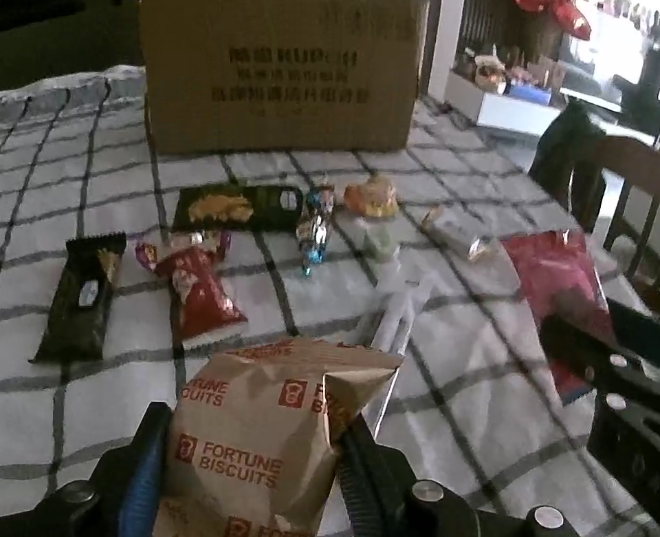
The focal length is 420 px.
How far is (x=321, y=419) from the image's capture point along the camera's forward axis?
9.4 centimetres

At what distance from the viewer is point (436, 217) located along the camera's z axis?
1.018ft

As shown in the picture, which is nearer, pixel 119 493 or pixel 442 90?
pixel 119 493

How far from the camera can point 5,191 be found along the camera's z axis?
11.16 inches

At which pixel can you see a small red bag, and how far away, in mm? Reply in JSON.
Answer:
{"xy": [199, 292], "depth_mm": 202}

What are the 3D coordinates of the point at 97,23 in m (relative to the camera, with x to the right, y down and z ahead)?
(-0.387, -0.457, 0.584)

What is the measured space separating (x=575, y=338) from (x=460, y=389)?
0.068 meters

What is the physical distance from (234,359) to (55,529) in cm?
6.5

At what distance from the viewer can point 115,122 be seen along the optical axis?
0.398 meters

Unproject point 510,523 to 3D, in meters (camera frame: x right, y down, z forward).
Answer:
(0.040, 0.050, 0.070)

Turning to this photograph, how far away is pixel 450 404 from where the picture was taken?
7.56 inches

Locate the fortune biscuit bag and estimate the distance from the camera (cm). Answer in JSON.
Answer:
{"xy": [264, 471], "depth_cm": 9.0}

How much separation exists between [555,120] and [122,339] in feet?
1.793

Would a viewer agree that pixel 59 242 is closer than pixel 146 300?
No

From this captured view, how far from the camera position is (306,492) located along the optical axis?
3.45 inches

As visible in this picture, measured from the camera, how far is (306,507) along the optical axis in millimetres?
87

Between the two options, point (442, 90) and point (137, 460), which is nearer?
point (137, 460)

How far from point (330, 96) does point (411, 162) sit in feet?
0.324

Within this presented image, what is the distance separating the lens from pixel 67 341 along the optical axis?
0.177m

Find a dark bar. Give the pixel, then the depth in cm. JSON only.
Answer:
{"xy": [82, 299], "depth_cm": 19.6}

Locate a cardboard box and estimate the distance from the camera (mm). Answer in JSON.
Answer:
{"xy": [281, 68], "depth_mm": 309}
